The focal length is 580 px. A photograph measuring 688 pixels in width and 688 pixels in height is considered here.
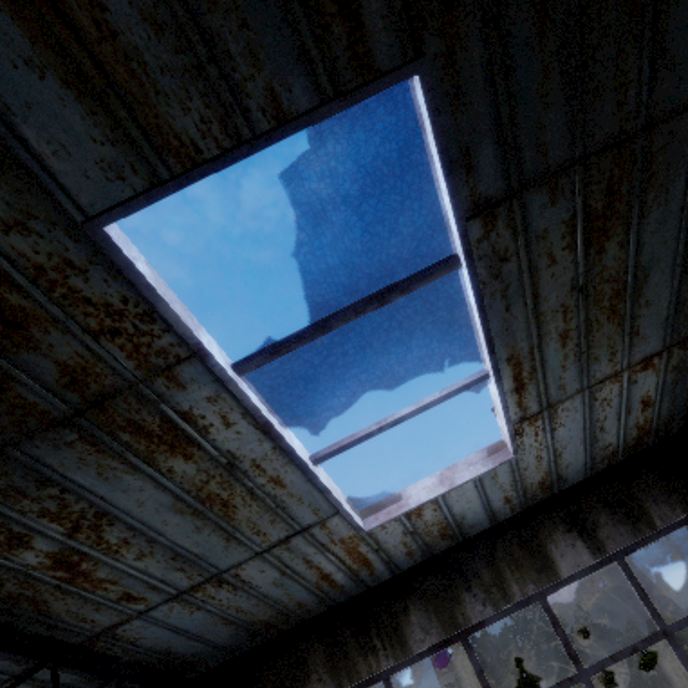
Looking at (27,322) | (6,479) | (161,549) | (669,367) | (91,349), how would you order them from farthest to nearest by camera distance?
(669,367) > (161,549) > (6,479) > (91,349) > (27,322)

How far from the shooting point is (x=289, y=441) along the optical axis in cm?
496

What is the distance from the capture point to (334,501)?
18.7 feet

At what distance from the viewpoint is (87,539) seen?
16.4 ft

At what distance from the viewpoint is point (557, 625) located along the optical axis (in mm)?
6537

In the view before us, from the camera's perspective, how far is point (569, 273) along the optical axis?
4.61 m

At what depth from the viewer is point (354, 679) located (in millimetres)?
6911

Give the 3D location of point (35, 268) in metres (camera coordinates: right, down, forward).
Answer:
(-1.63, -0.38, 3.36)

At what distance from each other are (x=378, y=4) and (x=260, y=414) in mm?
2831

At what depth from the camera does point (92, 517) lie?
4839mm

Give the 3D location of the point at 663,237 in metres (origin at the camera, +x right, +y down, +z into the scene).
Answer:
(2.68, -0.89, 4.66)

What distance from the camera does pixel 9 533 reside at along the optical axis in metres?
4.67

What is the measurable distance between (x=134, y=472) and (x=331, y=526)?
2300mm

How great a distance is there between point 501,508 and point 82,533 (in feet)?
15.6

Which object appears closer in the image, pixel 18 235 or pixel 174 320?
pixel 18 235

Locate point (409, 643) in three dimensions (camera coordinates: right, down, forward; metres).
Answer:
(0.82, 3.80, 6.93)

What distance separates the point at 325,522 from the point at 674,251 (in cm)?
425

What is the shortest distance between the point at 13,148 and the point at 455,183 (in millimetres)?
2345

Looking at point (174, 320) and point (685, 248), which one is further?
point (685, 248)

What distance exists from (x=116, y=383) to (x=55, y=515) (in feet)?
4.82

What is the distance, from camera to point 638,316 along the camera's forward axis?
17.4 feet

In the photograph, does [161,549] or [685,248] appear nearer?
[685,248]

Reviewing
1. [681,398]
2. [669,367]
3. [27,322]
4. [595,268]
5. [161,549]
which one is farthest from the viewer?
[681,398]
